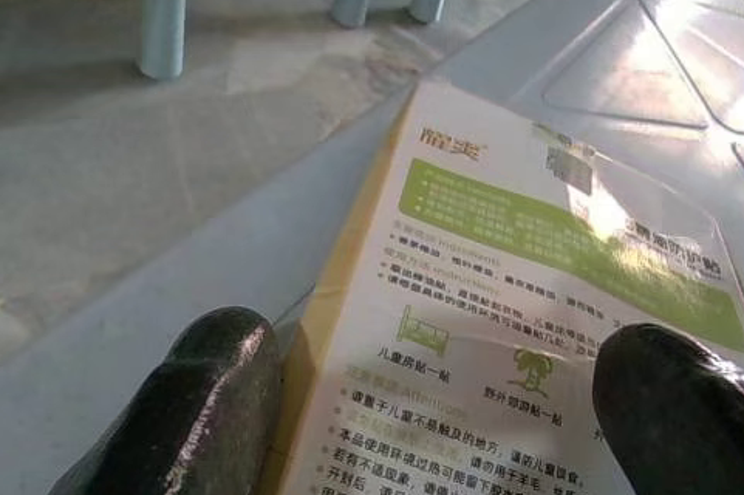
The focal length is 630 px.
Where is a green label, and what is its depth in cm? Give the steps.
Location: (532, 229)
Endpoints: (407, 179), (738, 318)
Span in the image = √((738 − 407)² + (318 − 179)²) = 359 px
Actual span ≈ 8.2 cm
Depth = focal length × actual span ÷ span in the image = 630 × 8.2 ÷ 359 = 14.4 cm
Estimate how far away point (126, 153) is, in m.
0.962
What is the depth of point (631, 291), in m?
0.135
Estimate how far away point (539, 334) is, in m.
0.120
